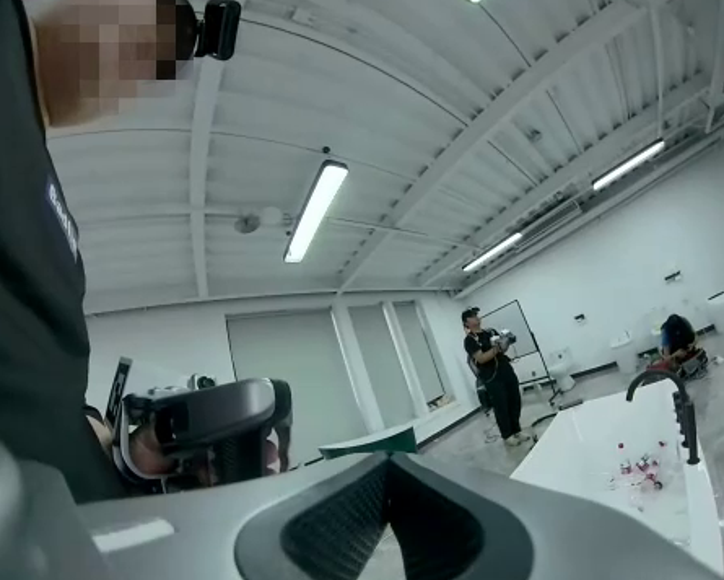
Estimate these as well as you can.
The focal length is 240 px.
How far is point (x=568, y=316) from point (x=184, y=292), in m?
6.34 m

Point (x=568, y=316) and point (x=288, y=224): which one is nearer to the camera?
Point (x=288, y=224)

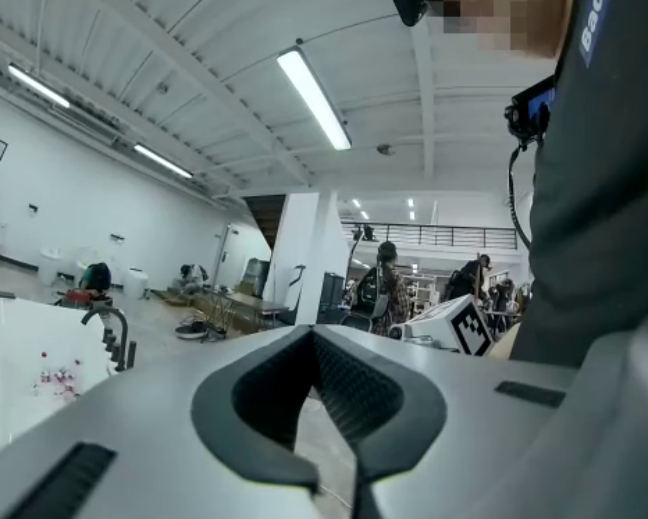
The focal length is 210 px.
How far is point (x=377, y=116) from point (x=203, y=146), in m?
2.97 m

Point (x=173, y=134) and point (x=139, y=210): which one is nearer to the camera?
Point (x=173, y=134)

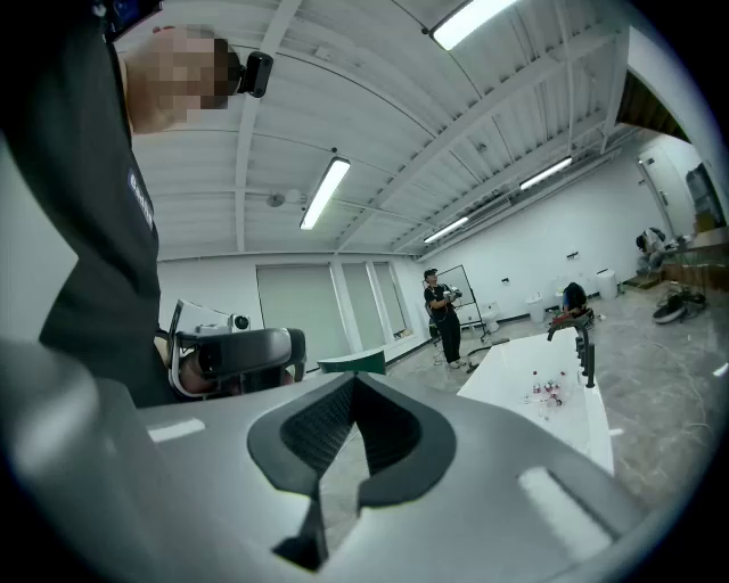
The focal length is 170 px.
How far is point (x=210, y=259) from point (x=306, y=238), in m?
1.97 m

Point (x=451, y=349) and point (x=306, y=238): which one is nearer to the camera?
Point (x=451, y=349)

